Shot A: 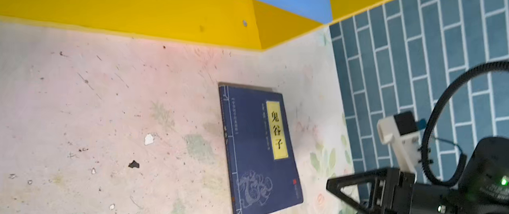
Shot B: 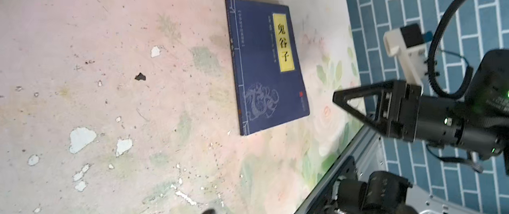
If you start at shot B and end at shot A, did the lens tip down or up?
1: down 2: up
2: up
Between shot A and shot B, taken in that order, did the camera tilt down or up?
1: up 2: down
2: down
